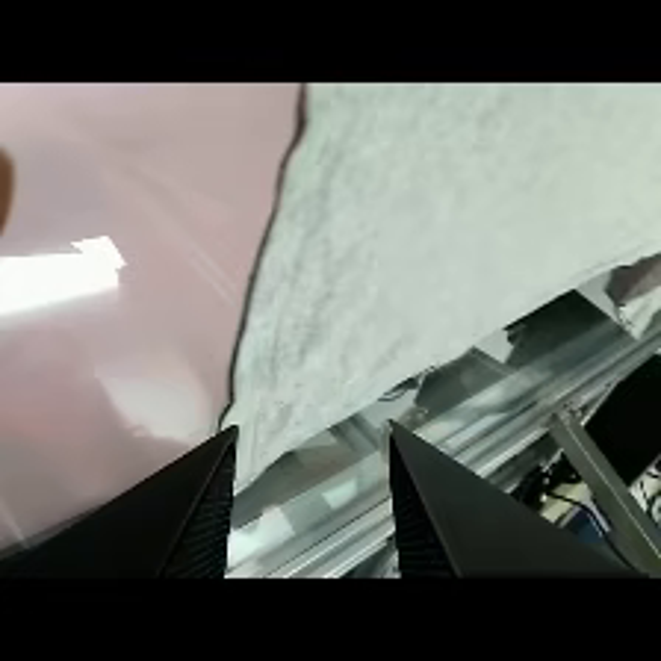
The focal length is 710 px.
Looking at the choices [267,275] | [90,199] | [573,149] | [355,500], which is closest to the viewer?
[90,199]

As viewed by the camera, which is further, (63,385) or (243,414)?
(243,414)

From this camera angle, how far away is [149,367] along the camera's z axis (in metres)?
0.202

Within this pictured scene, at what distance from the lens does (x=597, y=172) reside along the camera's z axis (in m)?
0.346

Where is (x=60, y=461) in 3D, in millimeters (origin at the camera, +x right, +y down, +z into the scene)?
(-72, 35, 207)

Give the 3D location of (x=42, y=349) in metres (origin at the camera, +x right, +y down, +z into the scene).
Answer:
(-0.065, 0.002, 0.173)

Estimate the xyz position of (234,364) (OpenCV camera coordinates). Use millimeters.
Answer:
(-25, 8, 237)

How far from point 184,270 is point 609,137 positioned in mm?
235

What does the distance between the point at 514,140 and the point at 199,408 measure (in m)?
0.153

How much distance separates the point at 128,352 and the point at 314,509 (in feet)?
0.782

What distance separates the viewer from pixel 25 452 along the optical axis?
0.197 metres

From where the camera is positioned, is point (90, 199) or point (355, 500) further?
point (355, 500)

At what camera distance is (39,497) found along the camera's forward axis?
21.5cm

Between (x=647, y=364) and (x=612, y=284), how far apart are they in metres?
0.237

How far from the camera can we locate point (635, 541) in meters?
0.526

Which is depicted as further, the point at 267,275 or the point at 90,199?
the point at 267,275

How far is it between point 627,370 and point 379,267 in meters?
0.516

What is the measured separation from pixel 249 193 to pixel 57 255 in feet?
0.173

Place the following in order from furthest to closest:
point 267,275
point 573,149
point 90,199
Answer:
point 573,149 > point 267,275 > point 90,199

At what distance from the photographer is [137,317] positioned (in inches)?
7.22

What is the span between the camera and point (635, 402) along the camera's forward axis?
0.704m

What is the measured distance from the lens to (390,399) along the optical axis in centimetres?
37.9

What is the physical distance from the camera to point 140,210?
0.164m
